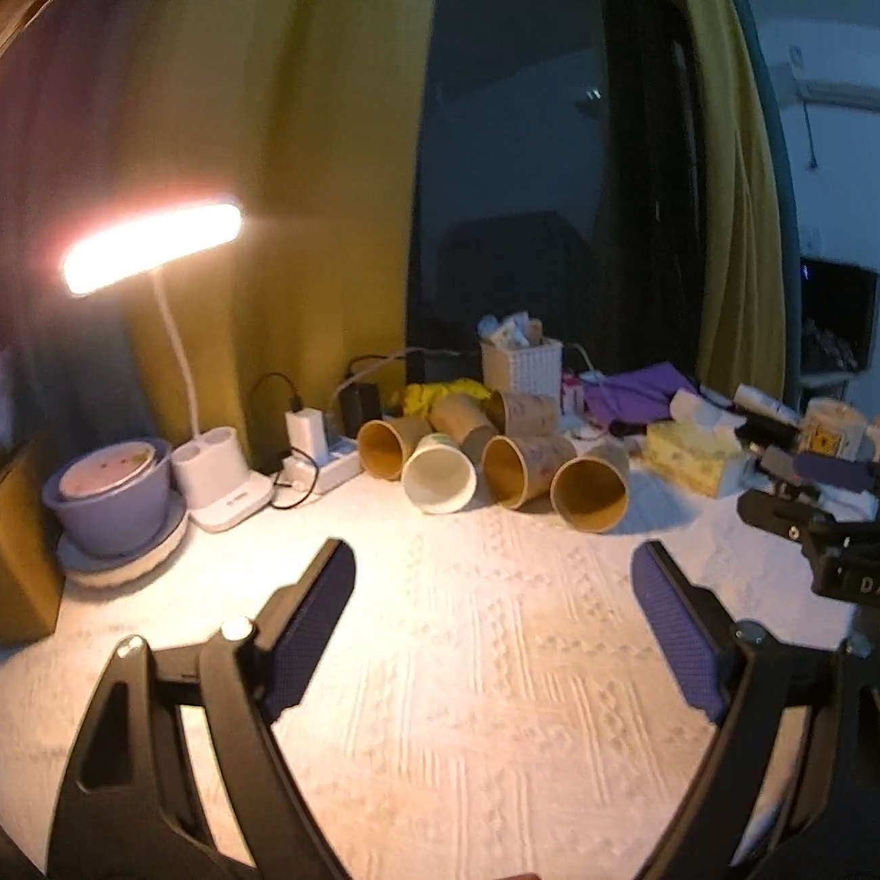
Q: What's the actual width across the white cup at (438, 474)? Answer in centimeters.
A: 7.1
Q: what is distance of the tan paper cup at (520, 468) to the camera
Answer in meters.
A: 0.425
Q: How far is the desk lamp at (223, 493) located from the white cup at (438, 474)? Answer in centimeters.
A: 25.2
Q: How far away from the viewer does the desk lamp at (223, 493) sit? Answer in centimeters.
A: 39.6
